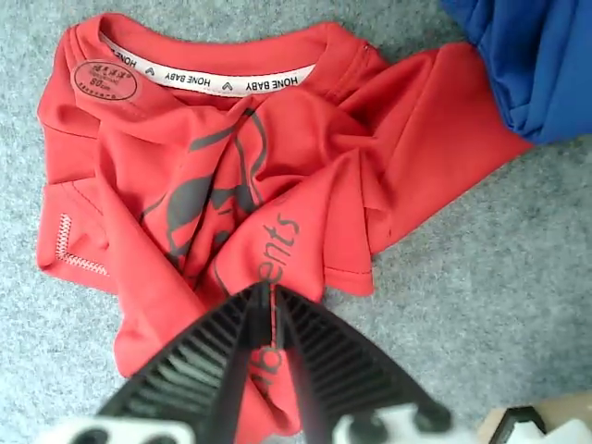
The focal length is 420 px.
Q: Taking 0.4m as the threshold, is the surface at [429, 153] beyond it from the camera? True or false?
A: false
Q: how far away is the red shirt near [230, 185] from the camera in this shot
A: roughly 20.7cm
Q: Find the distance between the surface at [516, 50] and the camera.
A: roughly 17.0cm
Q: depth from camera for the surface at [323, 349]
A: roughly 10.1cm
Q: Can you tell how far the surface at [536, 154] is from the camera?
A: roughly 20.2cm
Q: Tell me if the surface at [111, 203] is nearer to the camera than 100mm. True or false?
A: false
